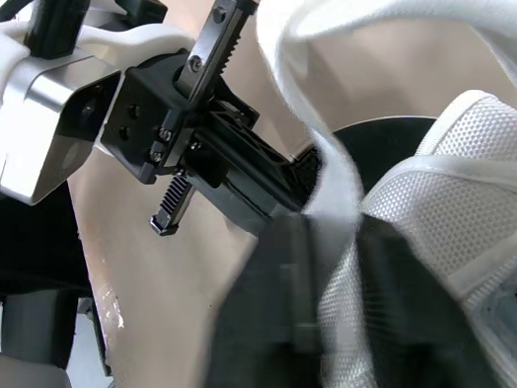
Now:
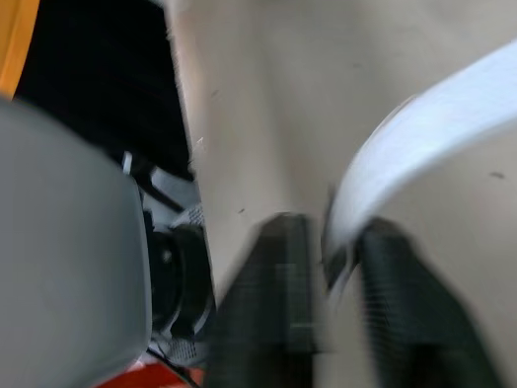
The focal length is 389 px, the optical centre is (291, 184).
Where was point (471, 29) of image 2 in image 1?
hidden
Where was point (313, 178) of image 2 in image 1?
[186, 376]
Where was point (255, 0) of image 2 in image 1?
[133, 218]
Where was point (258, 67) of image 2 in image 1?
[141, 277]
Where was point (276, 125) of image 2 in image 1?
[159, 330]
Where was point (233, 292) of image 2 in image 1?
on the gripper
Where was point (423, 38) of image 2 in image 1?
[236, 269]
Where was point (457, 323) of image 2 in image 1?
on the gripper
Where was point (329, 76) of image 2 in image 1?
[186, 292]
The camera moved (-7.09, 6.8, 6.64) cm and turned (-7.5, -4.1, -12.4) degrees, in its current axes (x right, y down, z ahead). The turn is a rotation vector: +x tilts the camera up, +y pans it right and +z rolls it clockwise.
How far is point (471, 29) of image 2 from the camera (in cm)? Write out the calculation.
Same point in image 1: hidden, so can't triangulate
Depth by eye ≈ 13.6 cm
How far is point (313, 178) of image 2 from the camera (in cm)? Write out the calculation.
Same point in image 1: (186, 376)
Lens distortion: small
Corrected for the turn = (186, 376) rotated by (7.5, 4.1, 12.4) degrees = (189, 292)
Parallax in x = 189 - 313 = -124 px
Pixels from centre = 189 - 291 = -102 px
Depth = (focal length * move right - pixels from centre * move ahead) / parallax = (389 * (-7.09) - (-102) * 6.64) / (-124) = (-2758.01 - (-677.28)) / (-124) = -2080.73 / (-124) = 16.8 cm
